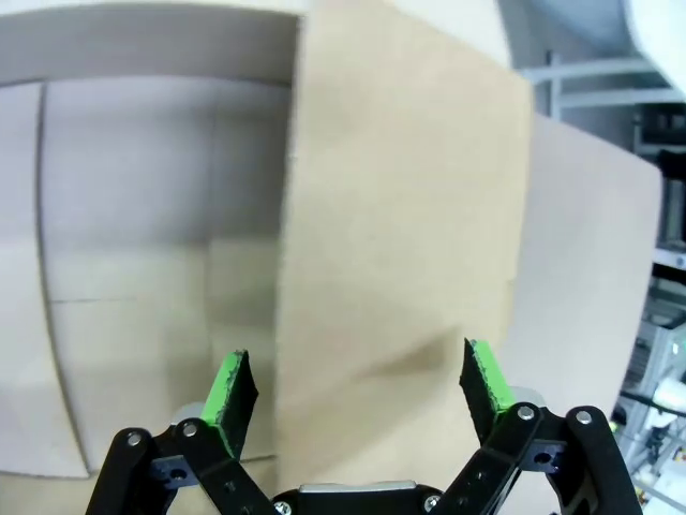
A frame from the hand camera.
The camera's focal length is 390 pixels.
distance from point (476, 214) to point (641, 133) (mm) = 2457
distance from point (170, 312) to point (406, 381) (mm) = 136
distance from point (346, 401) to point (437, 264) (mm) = 59
